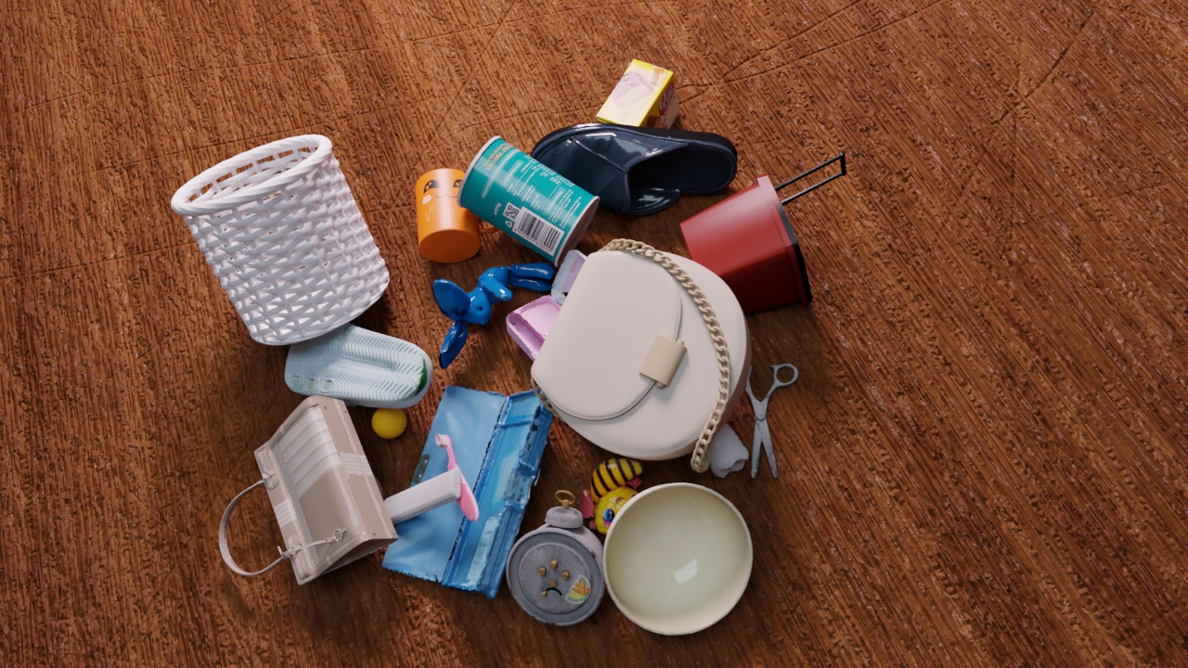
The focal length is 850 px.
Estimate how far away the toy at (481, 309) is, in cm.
102.9
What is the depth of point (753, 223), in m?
0.904
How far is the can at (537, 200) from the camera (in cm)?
104.4
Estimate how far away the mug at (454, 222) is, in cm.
110.8
